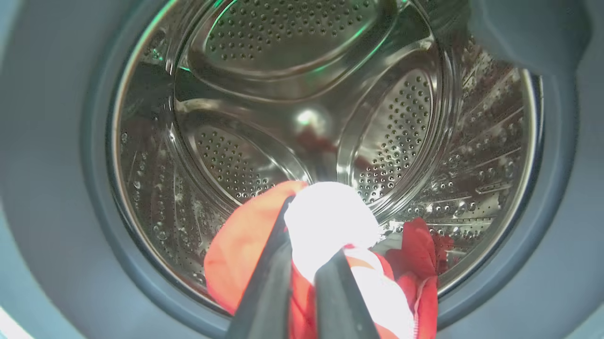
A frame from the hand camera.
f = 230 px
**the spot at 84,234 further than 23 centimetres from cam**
No.

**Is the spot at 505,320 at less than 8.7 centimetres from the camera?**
No.

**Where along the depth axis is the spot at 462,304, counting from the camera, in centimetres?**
17.9 centimetres.

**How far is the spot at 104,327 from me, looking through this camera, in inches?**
5.5 inches.

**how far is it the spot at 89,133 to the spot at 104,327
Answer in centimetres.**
12.8 centimetres.

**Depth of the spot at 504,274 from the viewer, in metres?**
0.161 metres.

